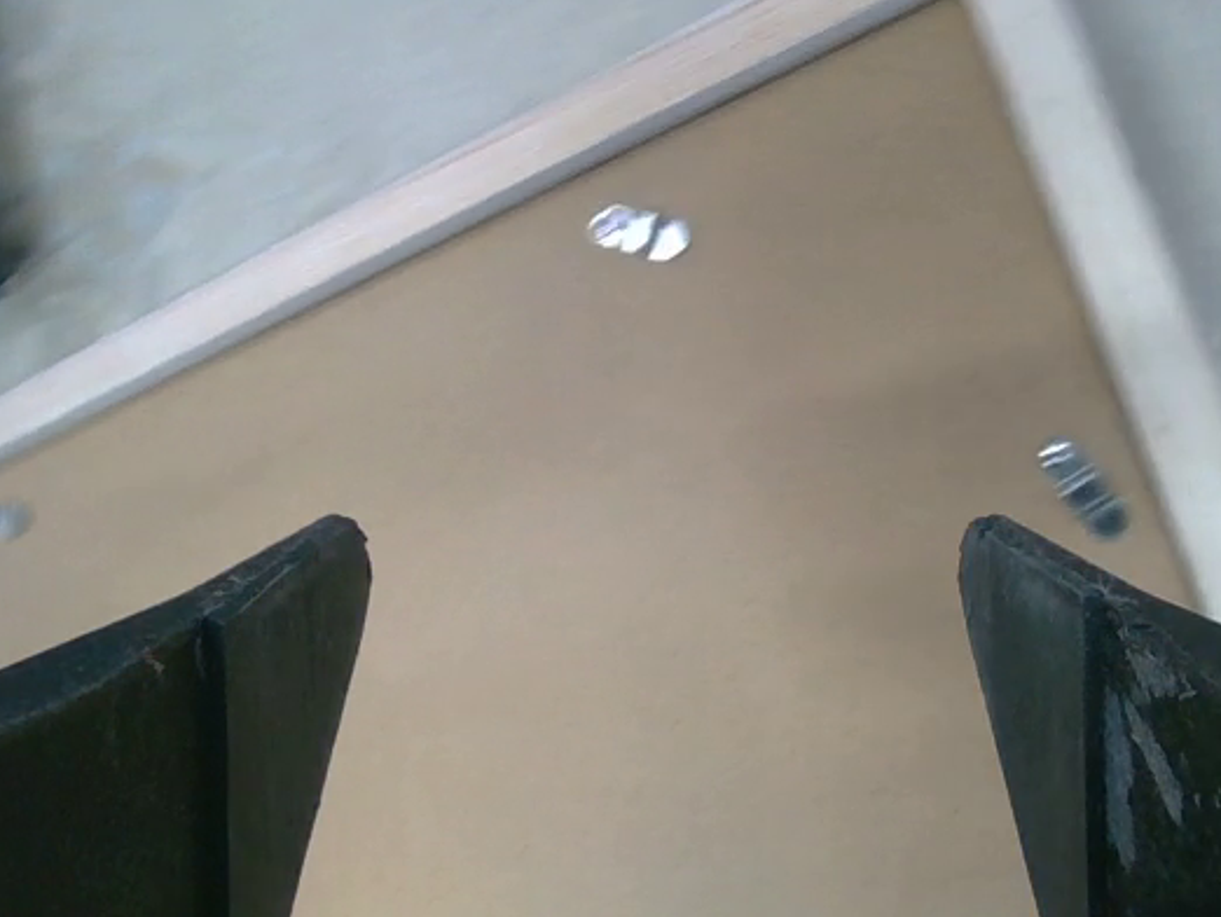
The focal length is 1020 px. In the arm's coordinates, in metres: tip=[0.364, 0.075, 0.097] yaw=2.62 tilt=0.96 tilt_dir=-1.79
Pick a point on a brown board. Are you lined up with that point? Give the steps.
Brown board: at (665, 462)
Where the gripper would land if it went straight down: (813, 501)
Offset right in the image ≈ -0.036 m
Offset up in the image ≈ 0.008 m
Image right, in the arm's axes = (cos(yaw), sin(yaw)) = (cos(2.62), sin(2.62)) = (-0.867, 0.498)
Image up, in the arm's axes = (-sin(yaw), cos(yaw)) = (-0.498, -0.867)
Move = offset right × image right + offset up × image up = -0.036 × (-0.867, 0.498) + 0.008 × (-0.498, -0.867) = (0.027, -0.025) m
Target = tip + move = (0.364, 0.075) + (0.027, -0.025) = (0.391, 0.050) m
Distance to move = √(0.027² + (-0.025)²) = 0.037 m
Lined up (within 0.02 m)? 0.037 ≥ 0.02, so no
